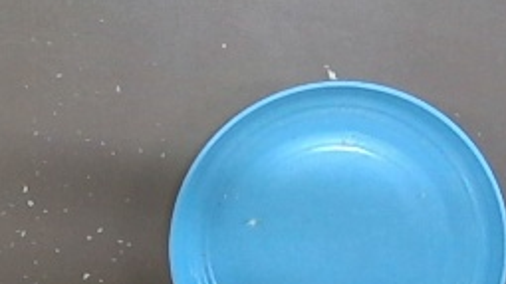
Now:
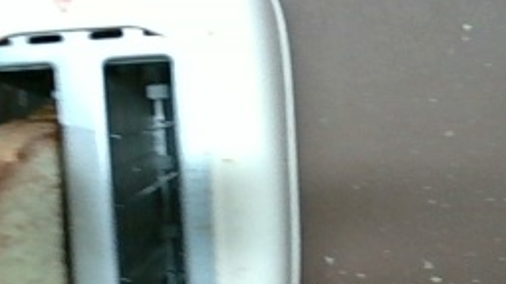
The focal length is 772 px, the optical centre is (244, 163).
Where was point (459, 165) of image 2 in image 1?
[64, 105]
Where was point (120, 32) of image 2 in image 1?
out of view
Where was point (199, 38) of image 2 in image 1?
out of view
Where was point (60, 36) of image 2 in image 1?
out of view
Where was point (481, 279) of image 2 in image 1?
[70, 209]
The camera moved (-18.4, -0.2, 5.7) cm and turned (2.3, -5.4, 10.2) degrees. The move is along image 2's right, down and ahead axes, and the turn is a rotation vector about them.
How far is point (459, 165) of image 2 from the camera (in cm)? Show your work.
Same point in image 1: (64, 105)
Lens distortion: small
Without the rotation = (64, 105) rotated by (-2.3, 5.4, -10.2) degrees = (135, 162)
Parallax in x = 135 - 459 = -324 px
Pixels from centre = 135 - 244 = -109 px
Depth = (focal length · move right - pixels from centre · move ahead) / parallax = (772 · (-18.4) - (-109) · 5.7) / (-324) = (-14204.8 - (-621.3)) / (-324) = -13583.5 / (-324) = 41.9 cm
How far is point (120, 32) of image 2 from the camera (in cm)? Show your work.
Same point in image 1: out of view, so can't triangulate
Depth ≈ 26.6 cm
